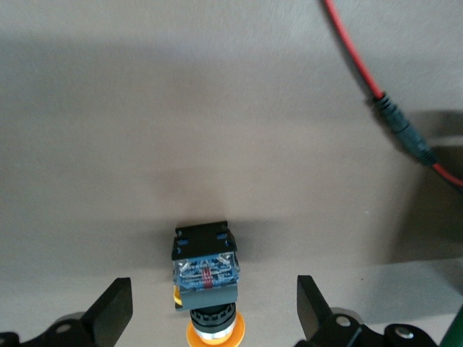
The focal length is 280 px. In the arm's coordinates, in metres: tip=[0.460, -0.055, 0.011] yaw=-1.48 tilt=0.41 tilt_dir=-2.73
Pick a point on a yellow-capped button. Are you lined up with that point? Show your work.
Yellow-capped button: pixel (206, 279)
Where the gripper would land: (216, 282)
Error right in the image: about -0.005 m
Error up in the image: about 0.010 m
Image right, in the arm's axes = (cos(yaw), sin(yaw)) = (cos(-1.48), sin(-1.48)) = (0.091, -0.996)
Image up, in the arm's axes = (-sin(yaw), cos(yaw)) = (0.996, 0.091)
Move = error right * image right + error up * image up = -0.005 * (0.091, -0.996) + 0.010 * (0.996, 0.091) = (0.010, 0.006) m
Target = tip + move = (0.460, -0.055) + (0.010, 0.006) = (0.470, -0.049) m
Length of the move = sqrt(0.010^2 + 0.006^2) = 0.012 m
Lined up (within 0.02 m)? 0.012 < 0.02, so yes
